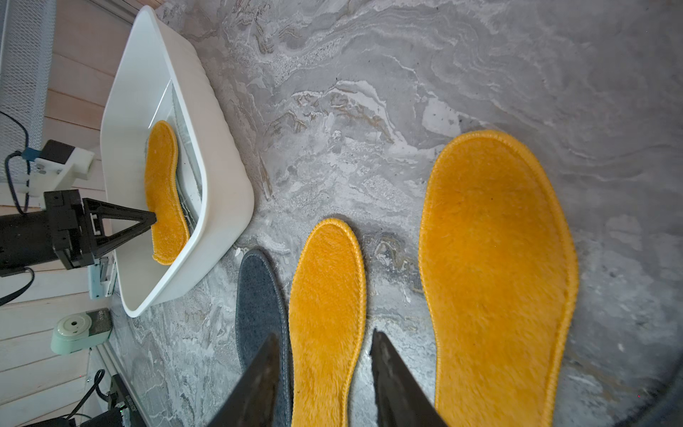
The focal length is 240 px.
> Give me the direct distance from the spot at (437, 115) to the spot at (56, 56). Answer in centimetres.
77.8 centimetres
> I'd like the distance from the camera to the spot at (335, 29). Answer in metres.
0.230 metres
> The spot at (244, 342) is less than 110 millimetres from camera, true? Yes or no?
No
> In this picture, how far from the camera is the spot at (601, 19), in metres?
0.129 metres
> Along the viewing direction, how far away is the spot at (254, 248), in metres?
0.283 metres
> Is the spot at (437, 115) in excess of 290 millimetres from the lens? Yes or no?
No
